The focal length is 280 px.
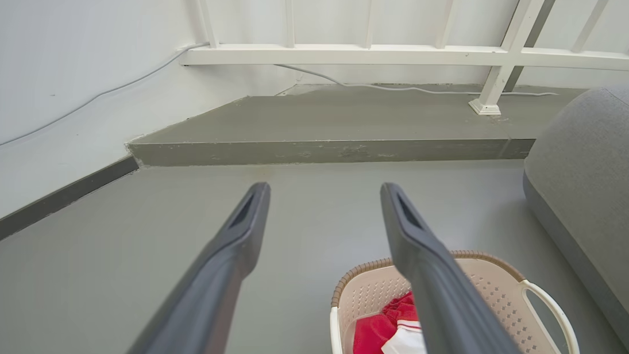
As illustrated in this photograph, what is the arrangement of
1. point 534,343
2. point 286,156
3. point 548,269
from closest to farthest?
1. point 534,343
2. point 548,269
3. point 286,156

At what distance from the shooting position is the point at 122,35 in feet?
1.886

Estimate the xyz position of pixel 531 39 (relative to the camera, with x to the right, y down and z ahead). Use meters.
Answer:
(0.708, -0.449, 0.886)

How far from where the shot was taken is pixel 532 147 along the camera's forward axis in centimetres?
59.2

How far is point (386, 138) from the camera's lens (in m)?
0.742

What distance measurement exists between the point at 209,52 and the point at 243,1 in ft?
0.592

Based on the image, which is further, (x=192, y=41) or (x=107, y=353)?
(x=192, y=41)

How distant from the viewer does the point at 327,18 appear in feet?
2.857

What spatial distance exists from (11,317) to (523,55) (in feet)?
4.182

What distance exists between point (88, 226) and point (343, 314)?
59.6cm

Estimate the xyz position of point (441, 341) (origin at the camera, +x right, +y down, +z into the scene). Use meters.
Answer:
(0.028, 0.037, 0.062)

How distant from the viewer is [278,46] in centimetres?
69.7

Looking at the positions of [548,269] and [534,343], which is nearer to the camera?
[534,343]

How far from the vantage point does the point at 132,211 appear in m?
0.649

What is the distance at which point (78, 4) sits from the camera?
1.631 feet

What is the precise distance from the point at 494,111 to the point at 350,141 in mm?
474

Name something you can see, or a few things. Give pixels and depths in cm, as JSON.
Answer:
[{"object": "basket", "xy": [499, 300], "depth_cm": 42.7}]

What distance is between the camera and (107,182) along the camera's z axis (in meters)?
0.707
